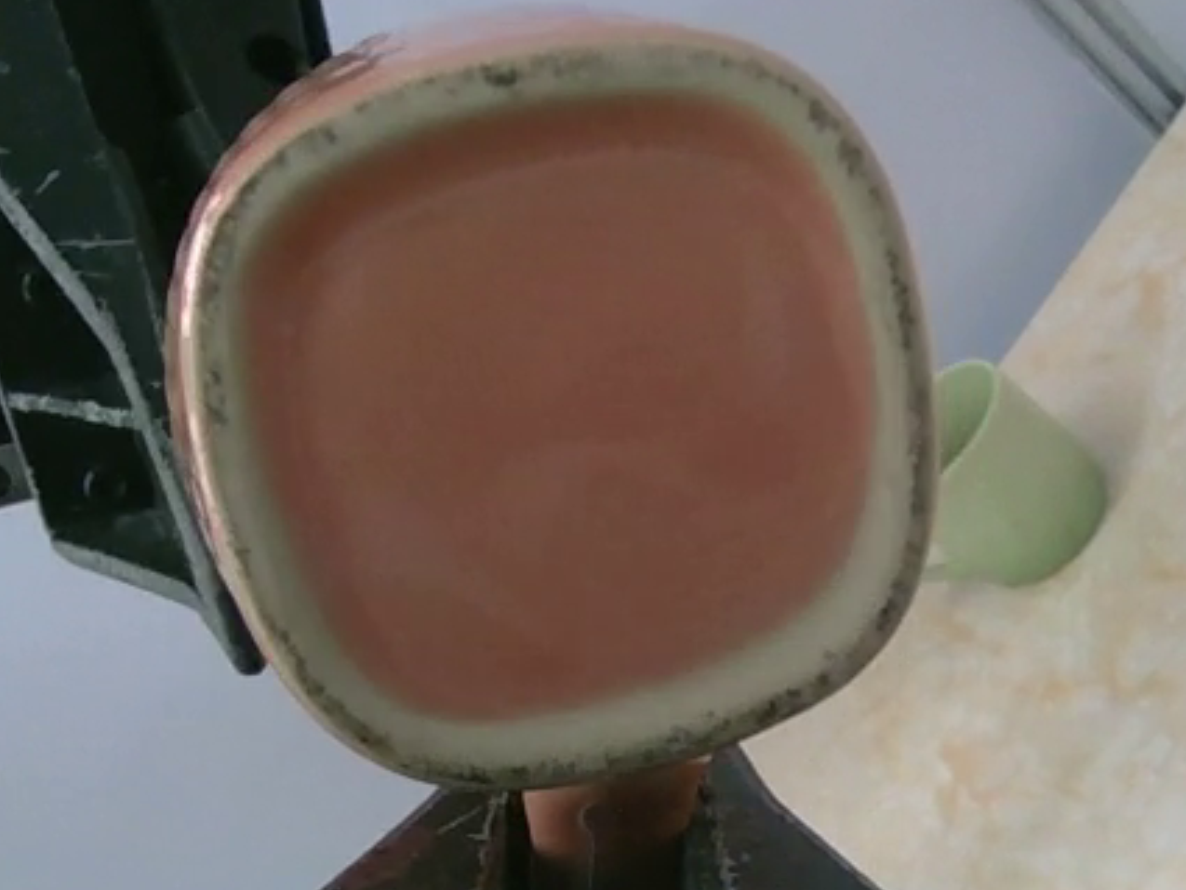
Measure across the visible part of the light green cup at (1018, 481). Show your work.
True size ≈ 9.8 cm
Endpoints: (1012, 584), (1024, 392)
Size in the image = √((1024 − 1012)² + (584 − 392)²) = 192 px
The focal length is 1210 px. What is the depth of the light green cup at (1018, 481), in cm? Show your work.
Depth = focal length × true size ÷ size in the image = 1210 × 9.8 ÷ 192 = 61.8 cm
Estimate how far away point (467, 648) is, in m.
0.08
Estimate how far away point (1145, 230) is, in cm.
72.1
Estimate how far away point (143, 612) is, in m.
0.71
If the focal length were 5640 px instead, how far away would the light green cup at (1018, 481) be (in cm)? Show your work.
Depth = focal length × true size ÷ size in the image = 5640 × 9.8 ÷ 192 = 287.9 cm
